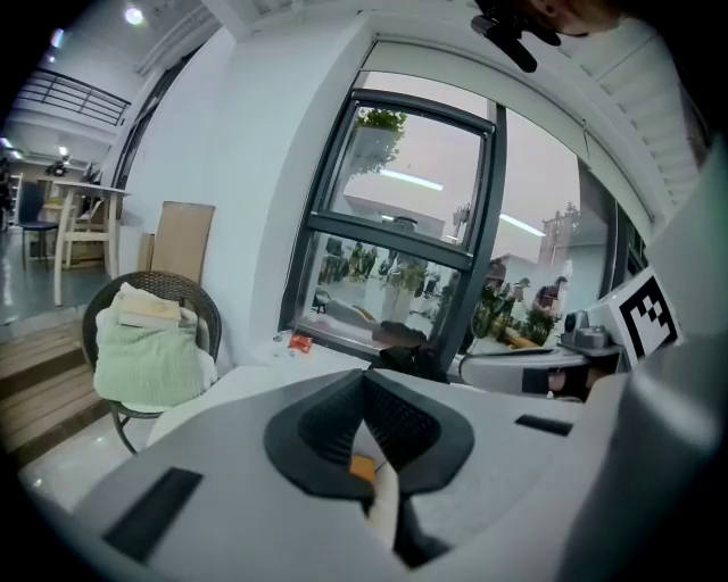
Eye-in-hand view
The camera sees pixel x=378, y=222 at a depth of 81.8 cm.
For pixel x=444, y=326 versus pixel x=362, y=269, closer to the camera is pixel x=444, y=326.
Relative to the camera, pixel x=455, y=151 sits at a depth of 73.9 cm.
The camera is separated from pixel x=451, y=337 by 79.4 cm.
